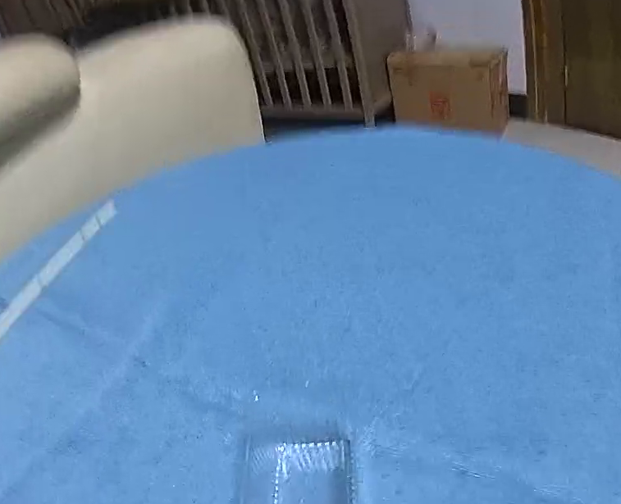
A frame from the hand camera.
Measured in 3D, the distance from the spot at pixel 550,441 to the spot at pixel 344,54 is 1895 millimeters.
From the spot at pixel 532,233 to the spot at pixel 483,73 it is 1703 millimeters.
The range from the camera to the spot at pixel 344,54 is 1917 millimeters.
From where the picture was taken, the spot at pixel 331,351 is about 333 millimeters away.
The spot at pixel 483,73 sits 1876 millimeters from the camera.
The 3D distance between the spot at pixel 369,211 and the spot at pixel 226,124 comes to 426 millimeters.
